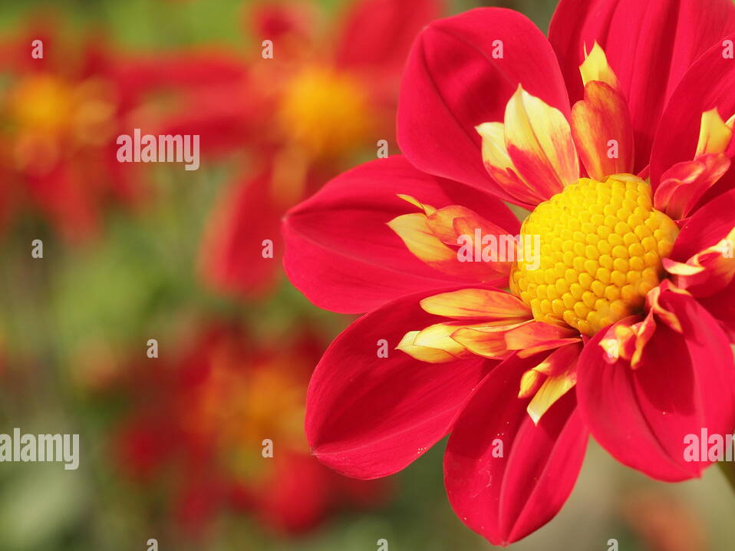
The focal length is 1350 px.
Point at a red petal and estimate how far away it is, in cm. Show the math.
Location: (365, 240)
Edges: (285, 270), (485, 194)
Apparent size = √((485 − 285)² + (270 − 194)²) = 214 px
Physical size ≈ 3.1 cm
Depth = focal length × physical size ÷ apparent size = 1350 × 3.1 ÷ 214 = 19.6 cm
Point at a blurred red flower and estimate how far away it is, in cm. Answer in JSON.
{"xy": [293, 112], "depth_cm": 35.0}
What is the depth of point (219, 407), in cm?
39.6
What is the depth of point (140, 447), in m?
0.385
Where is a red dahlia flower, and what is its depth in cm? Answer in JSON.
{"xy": [588, 250], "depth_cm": 18.4}
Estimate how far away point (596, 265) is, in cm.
18.5
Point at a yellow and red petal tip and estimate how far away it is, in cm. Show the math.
Location: (476, 304)
Edges: (419, 302), (529, 307)
Apparent size = √((529 − 419)² + (307 − 302)²) = 110 px
Physical size ≈ 1.5 cm
Depth = focal length × physical size ÷ apparent size = 1350 × 1.5 ÷ 110 = 18.4 cm
